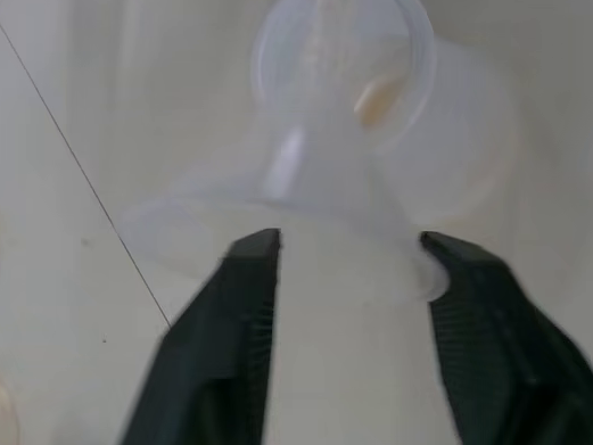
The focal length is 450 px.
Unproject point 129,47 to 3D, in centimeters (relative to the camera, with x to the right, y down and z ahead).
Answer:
(-12.2, -12.9, 33.1)

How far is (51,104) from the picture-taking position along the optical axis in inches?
15.08

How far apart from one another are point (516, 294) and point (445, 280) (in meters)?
0.014

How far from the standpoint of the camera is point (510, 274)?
0.244 ft

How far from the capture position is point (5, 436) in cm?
38.6

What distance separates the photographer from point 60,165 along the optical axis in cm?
37.6

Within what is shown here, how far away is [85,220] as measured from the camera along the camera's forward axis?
0.357m

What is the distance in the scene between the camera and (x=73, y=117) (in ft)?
1.204

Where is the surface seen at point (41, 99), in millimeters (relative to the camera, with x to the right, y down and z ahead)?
(-219, -106, 391)

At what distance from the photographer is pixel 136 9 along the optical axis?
327 mm

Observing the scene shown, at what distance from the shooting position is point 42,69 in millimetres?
390

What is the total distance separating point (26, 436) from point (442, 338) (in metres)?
0.434

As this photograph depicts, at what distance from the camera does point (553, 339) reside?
0.218 ft

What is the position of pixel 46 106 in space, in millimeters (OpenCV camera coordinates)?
(-213, -99, 387)
